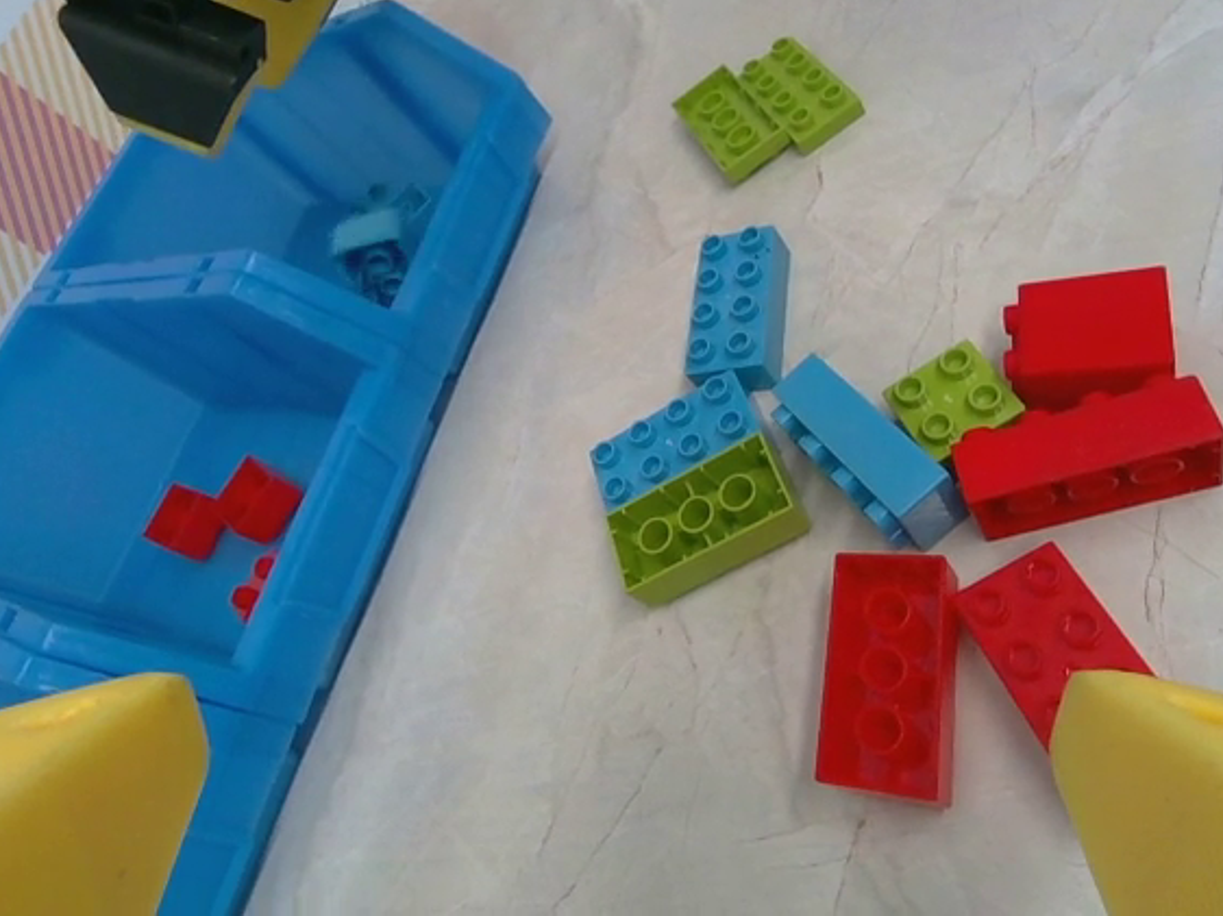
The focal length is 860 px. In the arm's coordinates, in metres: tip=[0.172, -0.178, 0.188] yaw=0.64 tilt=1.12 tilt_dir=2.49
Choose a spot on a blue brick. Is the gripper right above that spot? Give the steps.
Blue brick: at (686, 442)
Spot straight below the gripper: (963, 857)
Offset right in the image ≈ -0.062 m
Offset up in the image ≈ 0.133 m
Image right, in the arm's axes = (cos(yaw), sin(yaw)) = (cos(0.64), sin(0.64)) = (0.802, 0.597)
Image up, in the arm's axes = (-sin(yaw), cos(yaw)) = (-0.597, 0.802)
Move = offset right × image right + offset up × image up = -0.062 × (0.802, 0.597) + 0.133 × (-0.597, 0.802) = (-0.129, 0.070) m
Target = tip + move = (0.172, -0.178) + (-0.129, 0.070) = (0.043, -0.108) m
Length of the move = √((-0.129)² + 0.070²) = 0.147 m
Lined up (within 0.02 m)? 0.147 ≥ 0.02, so no
